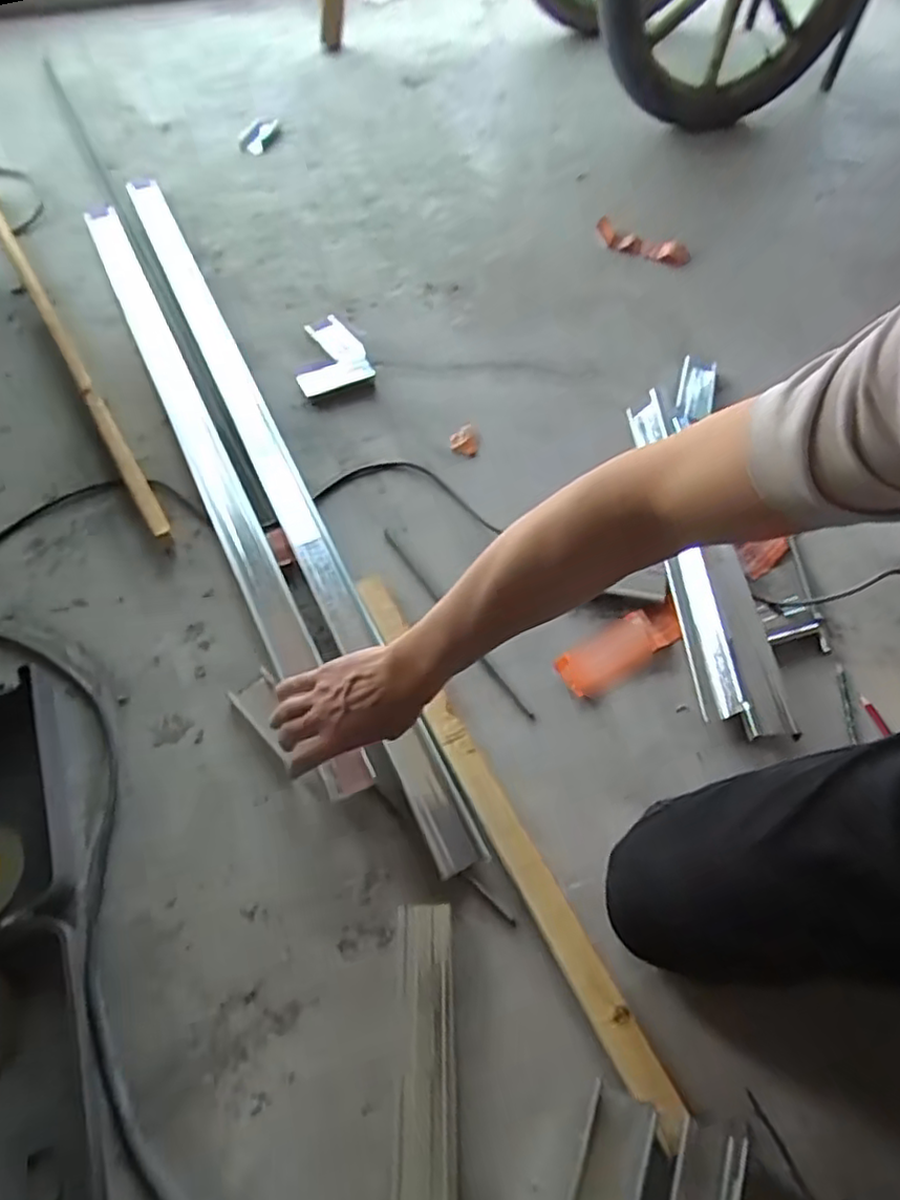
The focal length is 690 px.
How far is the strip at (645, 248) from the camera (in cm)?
126.4
